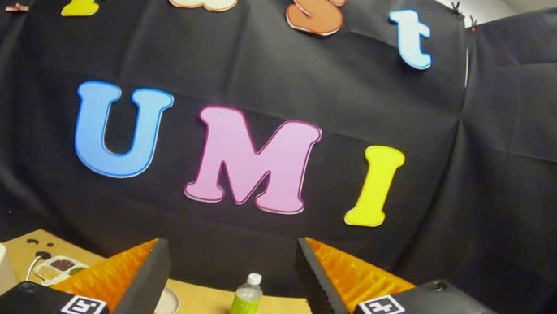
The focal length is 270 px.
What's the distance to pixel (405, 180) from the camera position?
0.821 metres
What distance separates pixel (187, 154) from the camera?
0.716 metres
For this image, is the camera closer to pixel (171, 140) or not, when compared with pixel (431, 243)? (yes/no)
yes
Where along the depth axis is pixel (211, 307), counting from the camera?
0.607 metres
